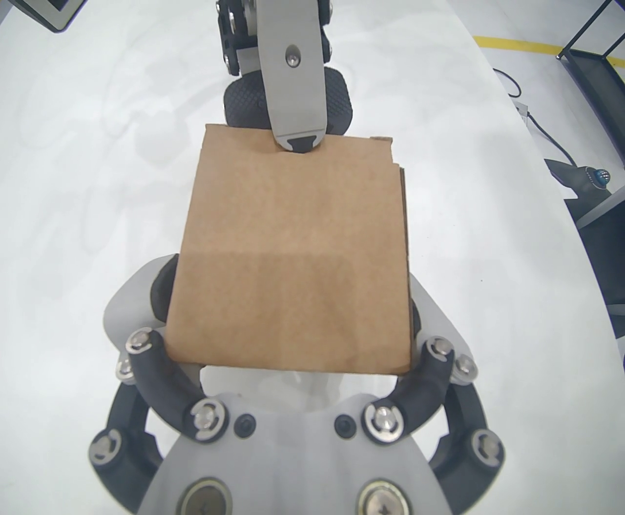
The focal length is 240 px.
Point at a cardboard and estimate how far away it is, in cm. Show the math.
Position in the image: (291, 274)
Edge pixels: (182, 242), (407, 260)
Size in pixels = √((407 - 182)² + (260 - 242)²) = 226 px
Physical size ≈ 8.1 cm
Depth = focal length · physical size / size in pixels = 240 · 8.1 / 226 = 8.6 cm
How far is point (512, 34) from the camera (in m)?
1.208
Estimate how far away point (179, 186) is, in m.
0.175
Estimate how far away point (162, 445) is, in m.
0.128
